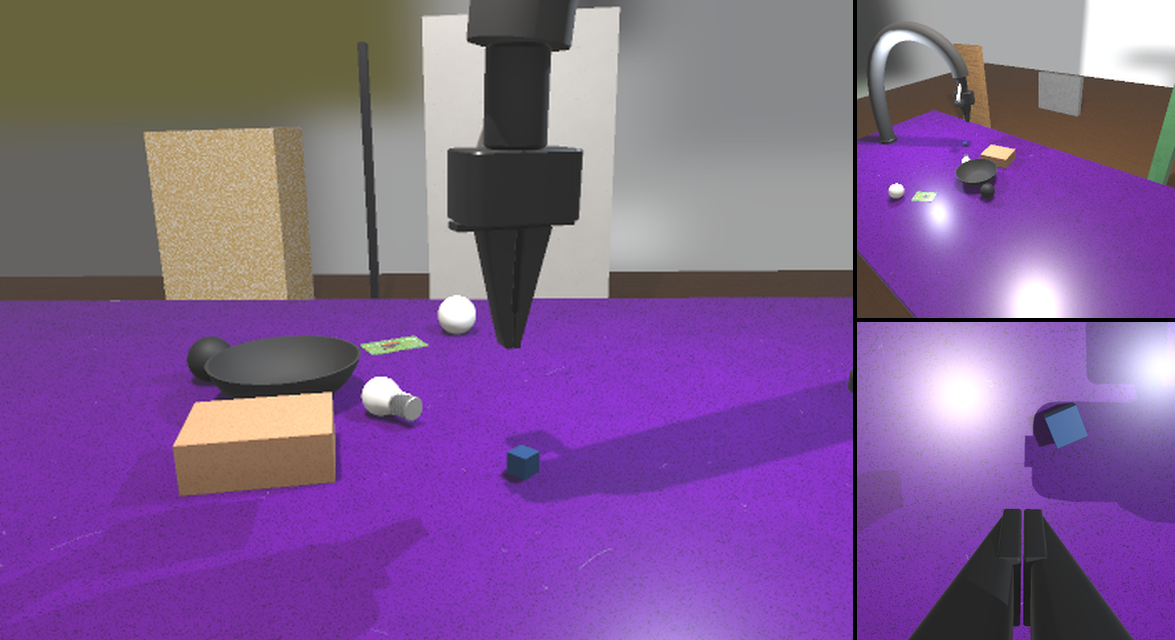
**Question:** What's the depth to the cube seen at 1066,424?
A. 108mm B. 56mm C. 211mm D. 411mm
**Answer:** C. 211mm

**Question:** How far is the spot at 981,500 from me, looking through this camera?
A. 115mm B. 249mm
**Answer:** B. 249mm

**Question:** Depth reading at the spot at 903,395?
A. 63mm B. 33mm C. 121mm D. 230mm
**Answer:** D. 230mm

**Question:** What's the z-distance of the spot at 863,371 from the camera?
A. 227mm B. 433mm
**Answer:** A. 227mm

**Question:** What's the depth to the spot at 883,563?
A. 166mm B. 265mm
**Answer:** B. 265mm

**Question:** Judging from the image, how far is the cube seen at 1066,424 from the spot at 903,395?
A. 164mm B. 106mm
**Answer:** B. 106mm

